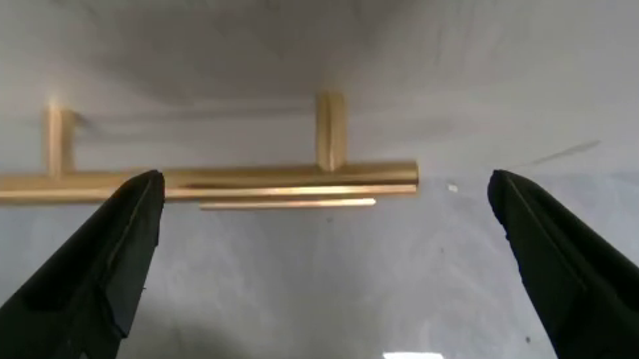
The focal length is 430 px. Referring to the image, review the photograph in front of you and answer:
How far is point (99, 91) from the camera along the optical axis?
5.95 inches

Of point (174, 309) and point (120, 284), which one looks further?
point (174, 309)

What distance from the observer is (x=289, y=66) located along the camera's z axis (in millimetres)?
136

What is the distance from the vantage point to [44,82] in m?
0.143

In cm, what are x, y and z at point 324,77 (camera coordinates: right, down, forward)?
(0.1, -3.4, 14.5)

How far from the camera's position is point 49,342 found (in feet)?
0.214

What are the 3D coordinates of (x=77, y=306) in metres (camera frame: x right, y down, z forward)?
(-0.043, 0.023, 0.073)

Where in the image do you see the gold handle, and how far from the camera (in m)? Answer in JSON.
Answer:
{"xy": [202, 188], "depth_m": 0.132}

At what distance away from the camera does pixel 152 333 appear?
555 millimetres

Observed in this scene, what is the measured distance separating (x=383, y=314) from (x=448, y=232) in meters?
0.131

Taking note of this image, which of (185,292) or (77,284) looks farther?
(185,292)

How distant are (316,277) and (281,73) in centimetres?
44.2

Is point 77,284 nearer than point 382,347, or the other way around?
point 77,284

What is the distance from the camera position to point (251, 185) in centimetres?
13.3

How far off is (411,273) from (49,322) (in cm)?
51.2

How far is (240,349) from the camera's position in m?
0.556

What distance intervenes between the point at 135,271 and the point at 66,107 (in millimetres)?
99

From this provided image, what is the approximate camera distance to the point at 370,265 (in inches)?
21.60
